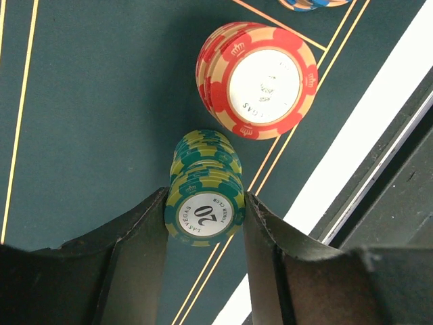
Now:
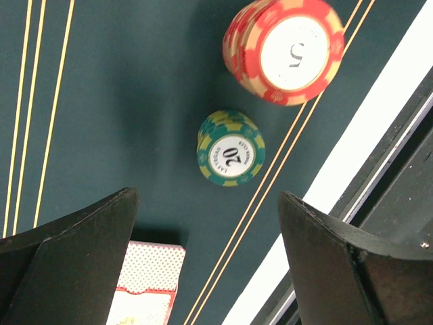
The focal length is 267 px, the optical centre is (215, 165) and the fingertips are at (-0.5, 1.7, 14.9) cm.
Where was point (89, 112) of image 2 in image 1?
[57, 129]
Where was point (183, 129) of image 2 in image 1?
[158, 148]
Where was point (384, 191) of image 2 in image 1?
[367, 210]
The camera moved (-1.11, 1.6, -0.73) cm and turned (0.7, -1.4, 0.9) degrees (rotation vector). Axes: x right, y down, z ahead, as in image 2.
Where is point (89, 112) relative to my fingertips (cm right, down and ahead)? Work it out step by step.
In image 1: (57, 129)
Lens distortion: small
With the camera's turn undone = (57, 129) rotated by (-0.7, 1.4, -0.9) degrees = (65, 135)
Shift in x = 65 - 89 = -24 px
Pixels from centre = 65 - 215 = -150 px
Depth = (focal length * move right - pixels from centre * move ahead) / shift = (267 * (-1.11) - (-150) * (-0.73)) / (-24) = (-296.37 - 109.5) / (-24) = -405.87 / (-24) = 16.9 cm
Right of the camera = (x - centre x) * depth / focal length = (89 - 215) * 16.9 / 267 = -8.0 cm
Down from the camera = (y - centre y) * depth / focal length = (112 - 165) * 16.9 / 267 = -3.4 cm
From the fingertips = (right, down, depth) - fingertips = (-8.0, -3.4, 16.9) - (-0.5, 1.7, 14.9) = (-7.5, -5.1, 2.0) cm
Between the fingers? no
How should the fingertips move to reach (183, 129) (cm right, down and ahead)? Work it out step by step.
In image 1: (158, 148)
Lens distortion: small
With the camera's turn undone = (158, 148) rotated by (-0.7, 1.4, -0.9) degrees = (165, 152)
Shift in y = 152 - 129 = 23 px
Pixels from centre = 152 - 165 = -13 px
Depth = (focal length * move down - pixels from centre * move ahead) / shift = (267 * 1.6 - (-13) * (-0.73)) / 23 = (427.2 - 9.49) / 23 = 417.71 / 23 = 18.2 cm
Right of the camera = (x - centre x) * depth / focal length = (183 - 215) * 18.2 / 267 = -2.2 cm
Down from the camera = (y - centre y) * depth / focal length = (129 - 165) * 18.2 / 267 = -2.5 cm
From the fingertips = (right, down, depth) - fingertips = (-2.2, -2.5, 18.2) - (-0.5, 1.7, 14.9) = (-1.7, -4.2, 3.3) cm
Between the fingers? no
